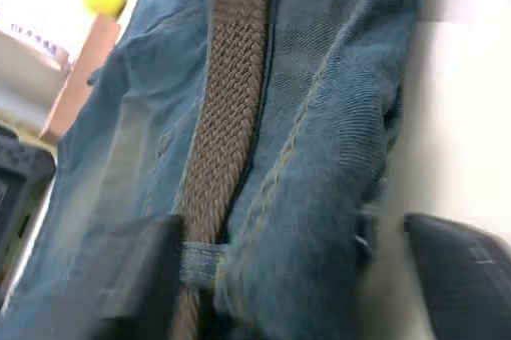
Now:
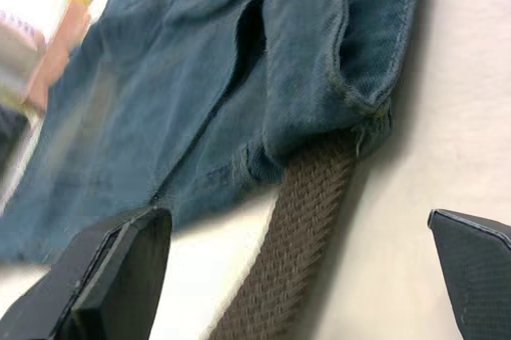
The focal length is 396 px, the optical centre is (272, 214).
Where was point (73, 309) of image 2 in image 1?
on the gripper
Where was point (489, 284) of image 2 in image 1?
on the gripper
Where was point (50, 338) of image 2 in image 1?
on the gripper
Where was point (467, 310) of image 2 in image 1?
on the gripper
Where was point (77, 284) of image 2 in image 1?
on the gripper
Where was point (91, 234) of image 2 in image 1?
on the gripper
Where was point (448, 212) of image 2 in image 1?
on the gripper
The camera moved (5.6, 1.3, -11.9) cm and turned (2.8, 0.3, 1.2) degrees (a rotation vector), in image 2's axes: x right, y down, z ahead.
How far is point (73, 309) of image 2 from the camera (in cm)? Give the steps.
In image 1: it moves with the camera, so can't triangulate
Estimated depth ≈ 5.9 cm
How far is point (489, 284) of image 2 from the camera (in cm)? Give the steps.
In image 1: it moves with the camera, so can't triangulate
Estimated depth ≈ 7.6 cm
